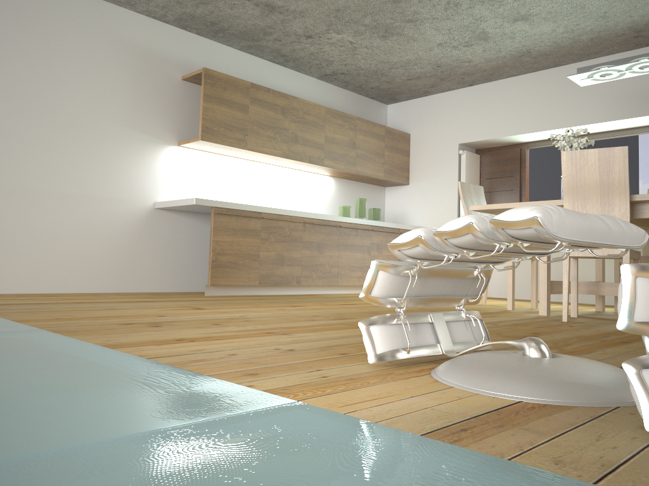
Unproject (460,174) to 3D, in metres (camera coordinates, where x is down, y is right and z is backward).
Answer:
(-0.61, 1.61, -6.67)

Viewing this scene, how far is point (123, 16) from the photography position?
15.9 feet

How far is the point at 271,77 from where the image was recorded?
6.02 meters

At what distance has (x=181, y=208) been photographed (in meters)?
4.94

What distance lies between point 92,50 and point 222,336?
349 centimetres

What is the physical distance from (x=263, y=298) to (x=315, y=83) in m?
2.95

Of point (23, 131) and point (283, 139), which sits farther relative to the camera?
point (283, 139)

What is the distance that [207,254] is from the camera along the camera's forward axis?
5.39m

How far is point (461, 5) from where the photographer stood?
459 centimetres

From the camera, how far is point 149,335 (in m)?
2.10

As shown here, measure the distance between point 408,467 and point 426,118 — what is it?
6.55 meters

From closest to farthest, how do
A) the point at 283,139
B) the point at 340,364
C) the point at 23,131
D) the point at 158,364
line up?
the point at 158,364, the point at 340,364, the point at 23,131, the point at 283,139

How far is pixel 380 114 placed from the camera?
7348 millimetres

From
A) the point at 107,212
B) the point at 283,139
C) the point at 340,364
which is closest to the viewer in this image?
the point at 340,364

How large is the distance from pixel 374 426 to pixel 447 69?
5.64m

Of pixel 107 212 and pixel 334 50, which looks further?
pixel 334 50

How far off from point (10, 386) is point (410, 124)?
6445 millimetres

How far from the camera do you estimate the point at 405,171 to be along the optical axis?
7.07m

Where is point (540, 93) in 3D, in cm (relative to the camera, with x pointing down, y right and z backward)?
(-141, 230, -600)

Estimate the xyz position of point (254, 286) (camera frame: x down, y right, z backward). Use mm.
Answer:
(549, -631, -5064)

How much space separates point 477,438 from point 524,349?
0.59 metres

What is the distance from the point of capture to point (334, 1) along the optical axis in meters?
4.60

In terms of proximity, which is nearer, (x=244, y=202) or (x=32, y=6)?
(x=32, y=6)
